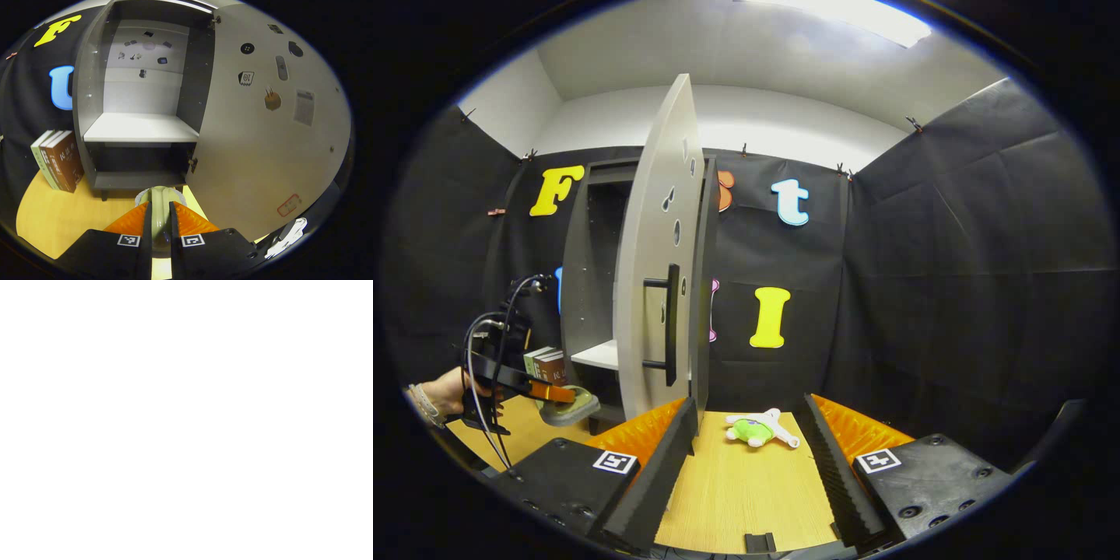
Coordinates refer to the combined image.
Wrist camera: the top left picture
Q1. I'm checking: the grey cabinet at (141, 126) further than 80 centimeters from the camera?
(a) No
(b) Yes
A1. a

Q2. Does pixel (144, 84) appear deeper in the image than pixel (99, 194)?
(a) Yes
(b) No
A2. a

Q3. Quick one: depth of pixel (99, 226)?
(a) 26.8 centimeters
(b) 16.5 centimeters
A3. a

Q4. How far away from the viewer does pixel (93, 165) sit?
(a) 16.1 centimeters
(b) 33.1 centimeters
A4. b

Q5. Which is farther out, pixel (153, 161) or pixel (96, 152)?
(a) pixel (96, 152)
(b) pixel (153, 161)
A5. b

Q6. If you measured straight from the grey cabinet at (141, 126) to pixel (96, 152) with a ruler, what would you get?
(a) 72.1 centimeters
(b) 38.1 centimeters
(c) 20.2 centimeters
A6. c

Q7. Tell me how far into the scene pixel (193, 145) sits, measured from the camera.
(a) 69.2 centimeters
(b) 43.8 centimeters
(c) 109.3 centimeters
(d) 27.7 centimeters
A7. b

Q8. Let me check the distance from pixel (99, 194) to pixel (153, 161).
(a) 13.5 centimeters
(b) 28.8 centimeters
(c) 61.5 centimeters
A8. b

